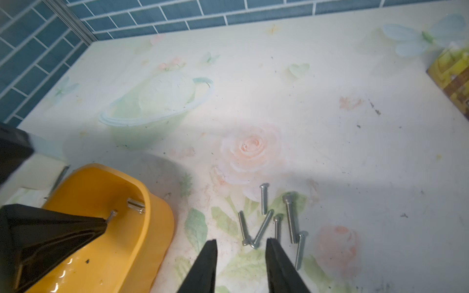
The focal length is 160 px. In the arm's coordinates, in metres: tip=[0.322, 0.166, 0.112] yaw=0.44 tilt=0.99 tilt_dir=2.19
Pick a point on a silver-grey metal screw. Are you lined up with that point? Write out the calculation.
Silver-grey metal screw: pixel (254, 244)
Where the gripper would land, going straight down: (262, 248)
Error right in the image ≈ -0.008 m
Error up in the image ≈ 0.004 m
Image right, in the arm's axes = (cos(yaw), sin(yaw)) = (cos(0.44), sin(0.44)) = (0.905, 0.426)
Image up, in the arm's axes = (-sin(yaw), cos(yaw)) = (-0.426, 0.905)
Move = error right * image right + error up * image up = -0.008 * (0.905, 0.426) + 0.004 * (-0.426, 0.905) = (-0.009, 0.000) m
Goal = tip + move = (0.322, 0.166) + (-0.009, 0.000) = (0.313, 0.166) m
Length of the move = sqrt((-0.009)^2 + 0.000^2) = 0.009 m
Lined up (within 0.02 m)? 0.009 < 0.02, so yes
